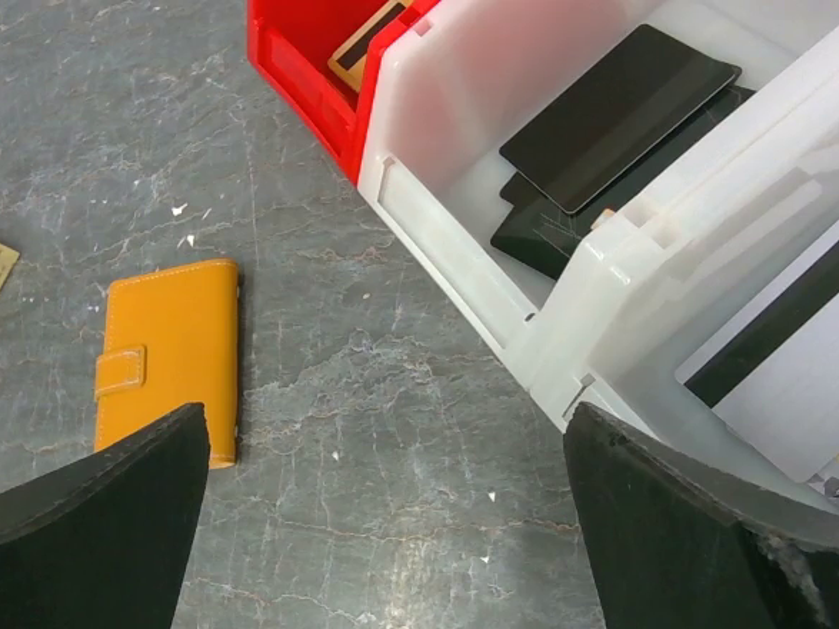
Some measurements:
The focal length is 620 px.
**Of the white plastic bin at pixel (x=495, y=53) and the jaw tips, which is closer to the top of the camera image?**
The white plastic bin at pixel (x=495, y=53)

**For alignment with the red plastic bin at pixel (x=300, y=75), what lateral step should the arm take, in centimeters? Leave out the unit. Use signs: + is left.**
+4.3

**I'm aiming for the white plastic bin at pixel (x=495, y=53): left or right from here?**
right

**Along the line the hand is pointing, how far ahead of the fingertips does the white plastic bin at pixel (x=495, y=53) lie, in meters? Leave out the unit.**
0.164

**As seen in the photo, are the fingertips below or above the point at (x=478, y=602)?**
Above

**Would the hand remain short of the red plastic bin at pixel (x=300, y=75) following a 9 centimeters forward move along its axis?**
Yes

